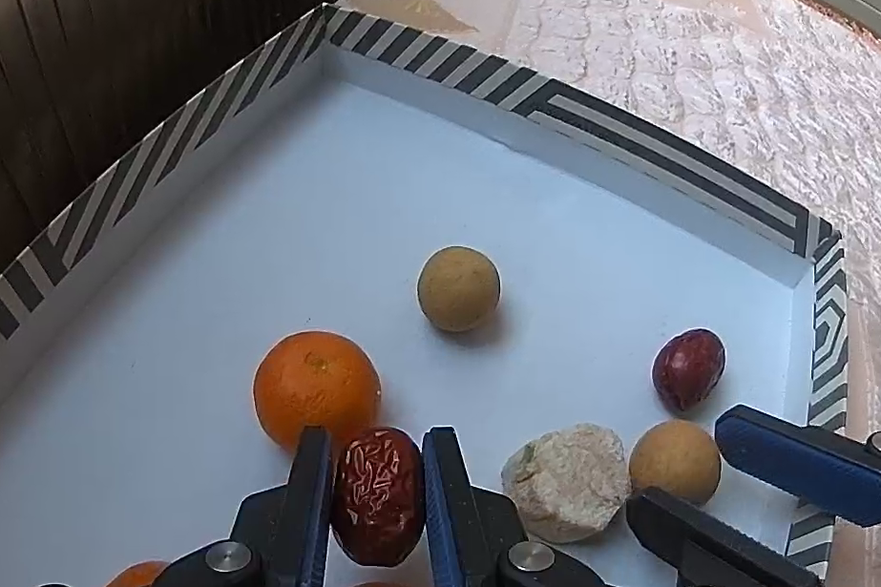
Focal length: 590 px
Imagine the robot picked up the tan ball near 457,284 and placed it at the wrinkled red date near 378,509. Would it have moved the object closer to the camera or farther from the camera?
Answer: closer
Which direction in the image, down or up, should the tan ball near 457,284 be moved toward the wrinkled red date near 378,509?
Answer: down
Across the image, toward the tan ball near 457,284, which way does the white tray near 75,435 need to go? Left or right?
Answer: right
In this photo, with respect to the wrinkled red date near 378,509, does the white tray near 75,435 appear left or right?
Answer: left
